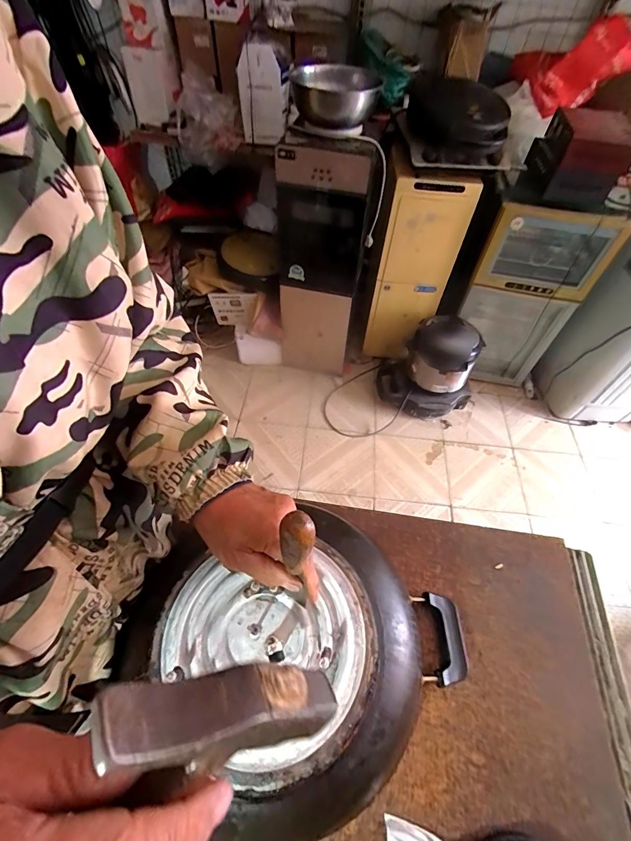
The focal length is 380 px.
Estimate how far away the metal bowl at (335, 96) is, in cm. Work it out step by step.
Edge pixels: (291, 89), (381, 89)
Actual size ≈ 25.3 cm
Size in pixels = 381 - 291 = 90 px
Distance = focal length * actual size / size in pixels = 380 * 25.3 / 90 = 106.8 cm
